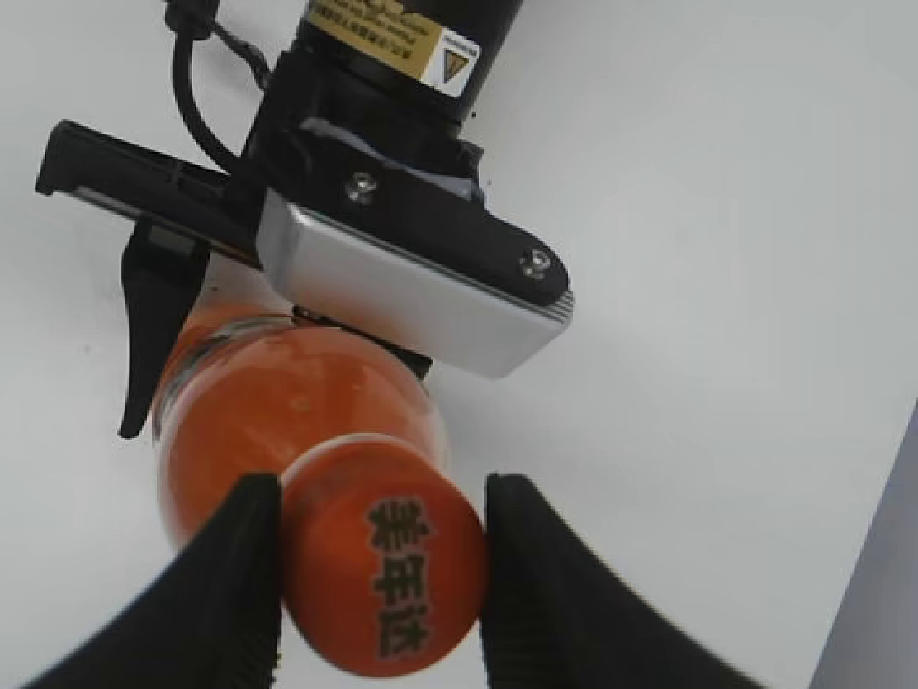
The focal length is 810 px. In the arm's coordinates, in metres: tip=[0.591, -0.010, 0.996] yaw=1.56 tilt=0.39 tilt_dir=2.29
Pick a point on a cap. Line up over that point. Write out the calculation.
Cap: at (380, 570)
Going straight down, the gripper lands at: (385, 537)
Error right in the image ~ -0.006 m
Error up in the image ~ 0.003 m
Image right, in the arm's axes = (cos(yaw), sin(yaw)) = (cos(1.56), sin(1.56)) = (0.011, 1.000)
Image up, in the arm's axes = (-sin(yaw), cos(yaw)) = (-1.000, 0.011)
Move = error right * image right + error up * image up = -0.006 * (0.011, 1.000) + 0.003 * (-1.000, 0.011) = (-0.003, -0.006) m
New position = tip + move = (0.591, -0.010) + (-0.003, -0.006) = (0.588, -0.016) m
Distance to move = sqrt((-0.003)**2 + (-0.006)**2) = 0.007 m
Already lined up (within 0.02 m)? 0.007 < 0.02, so yes
